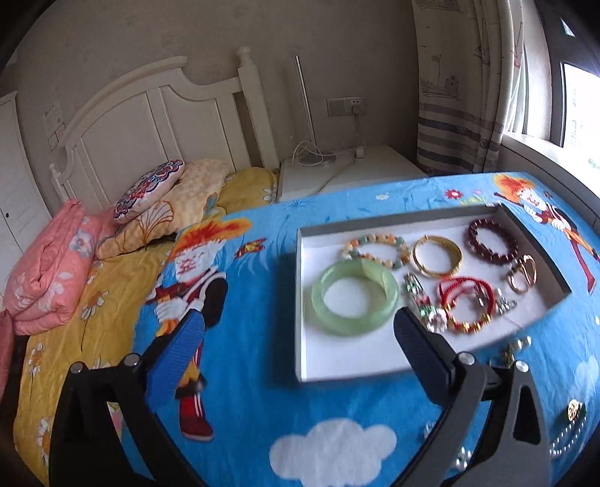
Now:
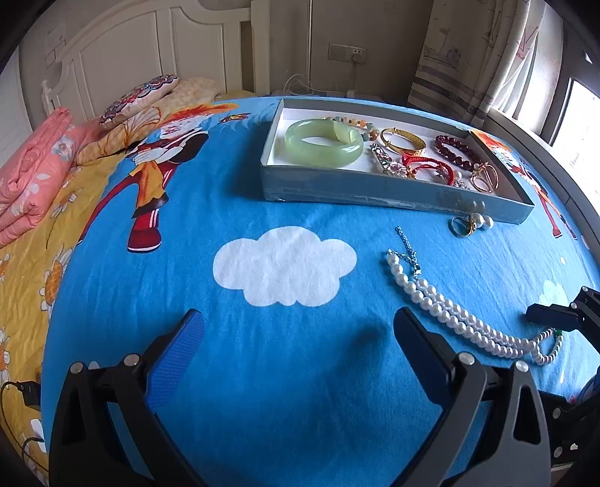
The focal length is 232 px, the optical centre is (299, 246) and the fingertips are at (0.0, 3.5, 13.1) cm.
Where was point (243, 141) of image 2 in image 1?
[267, 296]
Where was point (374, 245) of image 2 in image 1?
[413, 423]
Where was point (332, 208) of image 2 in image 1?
[372, 388]
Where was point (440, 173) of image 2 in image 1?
[479, 297]
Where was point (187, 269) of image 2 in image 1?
[246, 462]
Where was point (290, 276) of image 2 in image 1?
[338, 465]
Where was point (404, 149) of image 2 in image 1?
[440, 274]
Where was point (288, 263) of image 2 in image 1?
[335, 455]
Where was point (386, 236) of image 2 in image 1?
[424, 409]
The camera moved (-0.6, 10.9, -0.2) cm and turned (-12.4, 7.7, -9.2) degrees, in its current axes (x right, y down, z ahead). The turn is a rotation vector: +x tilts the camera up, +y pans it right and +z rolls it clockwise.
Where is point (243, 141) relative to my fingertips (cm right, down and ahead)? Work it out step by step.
In image 1: (267, 296)
Lens distortion: too large to triangulate
Depth by eye ≈ 23.5 cm
Right of the camera ≈ -6.2 cm
Down from the camera ≈ -11.7 cm
From the fingertips = (right, down, depth) - fingertips = (-6.2, -11.7, 23.5) - (0.0, 3.5, 13.1) = (-6.2, -15.2, 10.4) cm
Between the fingers? no
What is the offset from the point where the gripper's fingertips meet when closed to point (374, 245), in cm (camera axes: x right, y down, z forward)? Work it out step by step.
In image 1: (413, 423)
Lens distortion: too large to triangulate
Depth by eye ≈ 15.1 cm
Right of the camera ≈ 5.1 cm
Down from the camera ≈ 0.0 cm
From the fingertips = (right, down, depth) - fingertips = (5.1, 0.0, 15.1) - (0.0, 3.5, 13.1) = (5.1, -3.5, 2.0) cm
Between the fingers? no
